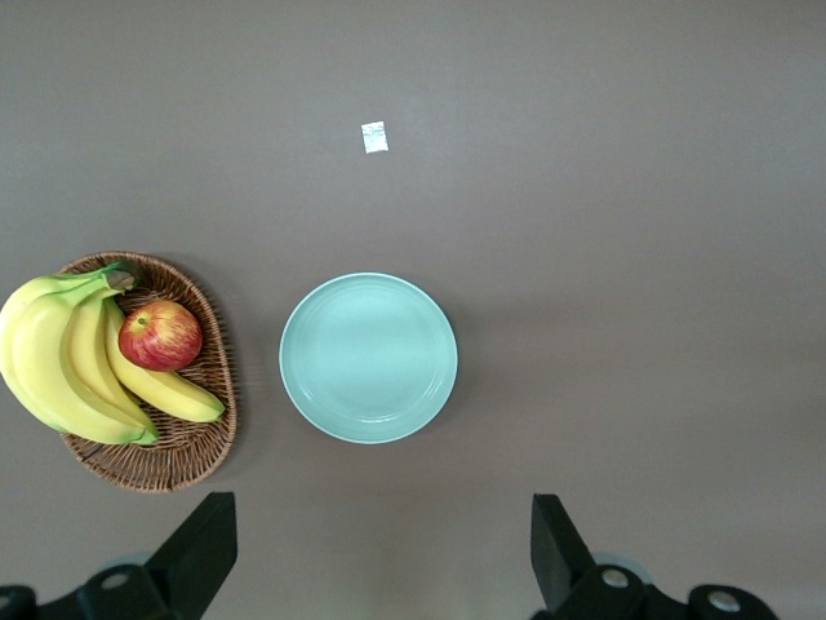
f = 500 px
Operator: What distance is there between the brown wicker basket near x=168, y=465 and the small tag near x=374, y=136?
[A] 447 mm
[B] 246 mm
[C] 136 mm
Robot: [A] 447 mm
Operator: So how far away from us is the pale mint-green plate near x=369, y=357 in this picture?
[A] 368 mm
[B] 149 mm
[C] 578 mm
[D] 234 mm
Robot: [C] 578 mm
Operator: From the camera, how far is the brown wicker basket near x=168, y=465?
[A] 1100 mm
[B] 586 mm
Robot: [B] 586 mm
